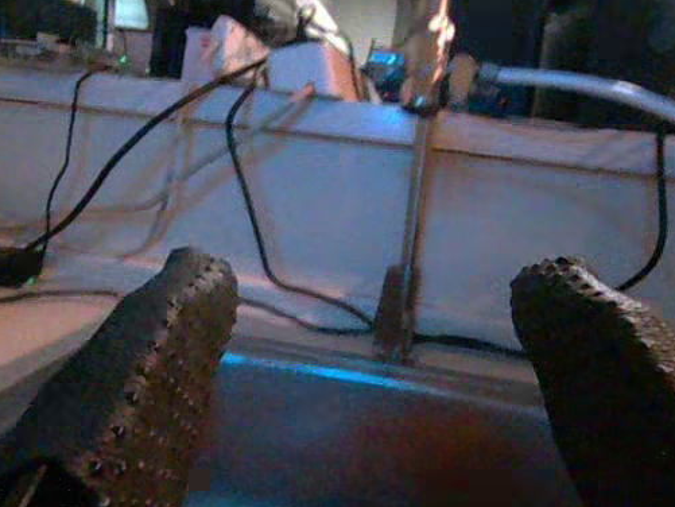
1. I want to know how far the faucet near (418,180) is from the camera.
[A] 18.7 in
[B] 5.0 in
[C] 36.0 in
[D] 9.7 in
A
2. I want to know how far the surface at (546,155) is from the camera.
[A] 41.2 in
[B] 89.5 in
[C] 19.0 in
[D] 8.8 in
C
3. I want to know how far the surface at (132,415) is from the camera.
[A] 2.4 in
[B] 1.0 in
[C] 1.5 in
A
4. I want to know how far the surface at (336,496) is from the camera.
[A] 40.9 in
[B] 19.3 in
B
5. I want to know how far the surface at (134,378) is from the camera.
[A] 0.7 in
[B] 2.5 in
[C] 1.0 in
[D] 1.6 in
B
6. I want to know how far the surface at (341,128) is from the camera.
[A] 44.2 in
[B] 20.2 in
B
